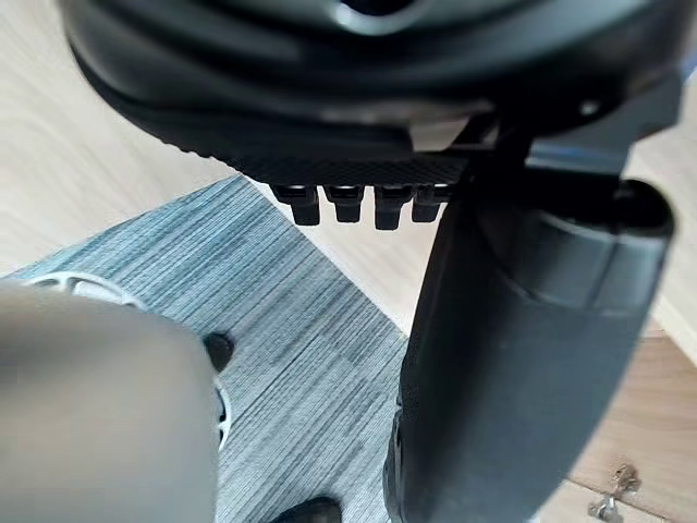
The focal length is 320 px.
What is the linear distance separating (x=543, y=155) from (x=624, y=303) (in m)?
0.024

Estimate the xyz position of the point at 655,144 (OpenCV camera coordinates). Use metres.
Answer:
(0.234, -0.107, 0.264)

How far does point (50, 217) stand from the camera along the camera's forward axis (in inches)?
16.73

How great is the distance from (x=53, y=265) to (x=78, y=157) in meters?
0.285

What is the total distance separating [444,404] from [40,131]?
1.468 feet

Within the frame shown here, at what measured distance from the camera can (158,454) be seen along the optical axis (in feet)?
0.421

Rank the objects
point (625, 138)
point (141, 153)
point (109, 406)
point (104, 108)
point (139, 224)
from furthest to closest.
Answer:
point (139, 224), point (141, 153), point (104, 108), point (109, 406), point (625, 138)

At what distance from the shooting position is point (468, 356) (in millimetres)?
57

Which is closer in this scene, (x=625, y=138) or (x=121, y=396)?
(x=625, y=138)

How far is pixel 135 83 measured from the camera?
0.048m

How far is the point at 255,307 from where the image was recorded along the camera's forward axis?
0.616 m

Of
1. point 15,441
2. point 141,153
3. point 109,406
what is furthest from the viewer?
point 141,153

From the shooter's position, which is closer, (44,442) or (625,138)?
(625,138)

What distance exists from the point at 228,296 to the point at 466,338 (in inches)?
24.17

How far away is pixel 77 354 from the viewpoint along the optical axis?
0.121 metres

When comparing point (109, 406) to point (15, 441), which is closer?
point (15, 441)

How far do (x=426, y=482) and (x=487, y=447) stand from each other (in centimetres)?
1.9

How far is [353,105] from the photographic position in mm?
48

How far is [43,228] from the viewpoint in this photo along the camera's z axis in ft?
1.422

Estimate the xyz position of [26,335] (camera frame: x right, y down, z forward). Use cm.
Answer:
(-11.8, 2.0, 11.3)

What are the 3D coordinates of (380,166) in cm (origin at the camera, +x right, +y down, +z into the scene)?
(0.3, -2.3, 6.7)

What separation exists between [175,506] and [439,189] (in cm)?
15.9

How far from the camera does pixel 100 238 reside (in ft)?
1.872
